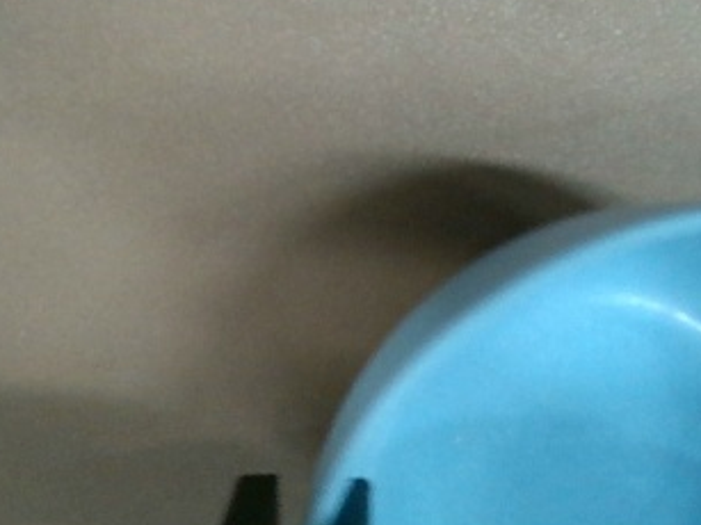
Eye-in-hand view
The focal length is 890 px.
In this image, the depth of the spot at (x=119, y=71) is roughly 153 millimeters.
Measured from the camera, the spot at (x=288, y=507) is 184 millimeters away.
In camera coordinates, the spot at (x=67, y=448) has a depth of 170 millimeters.
In this image, the depth of the spot at (x=594, y=443) is roughly 180 millimeters.
